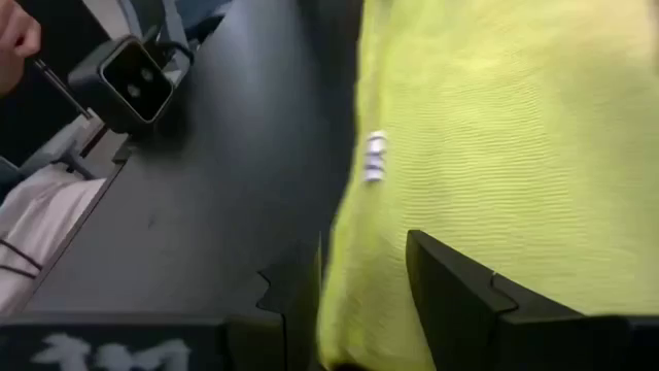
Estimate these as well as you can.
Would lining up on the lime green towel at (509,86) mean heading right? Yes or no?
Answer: yes
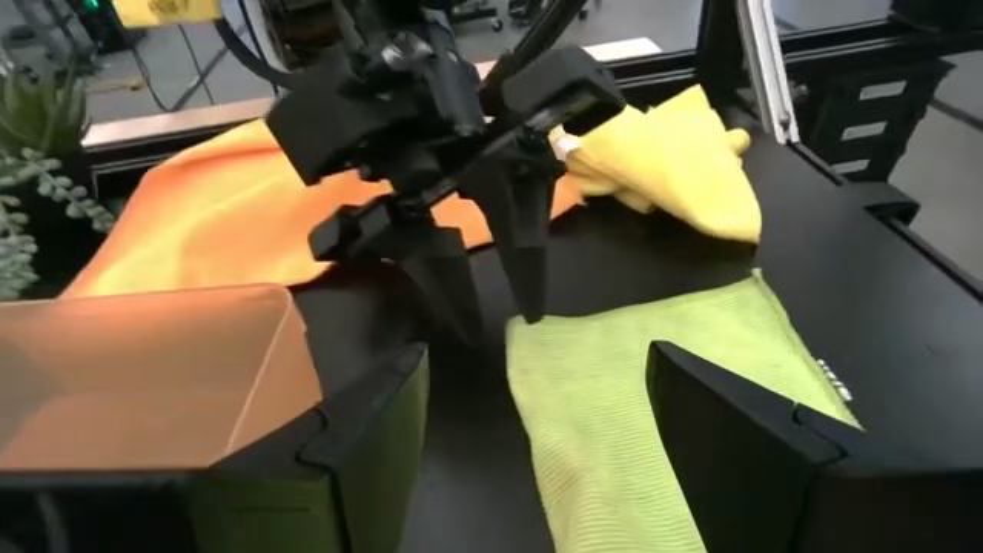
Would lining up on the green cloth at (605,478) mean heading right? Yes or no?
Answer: yes
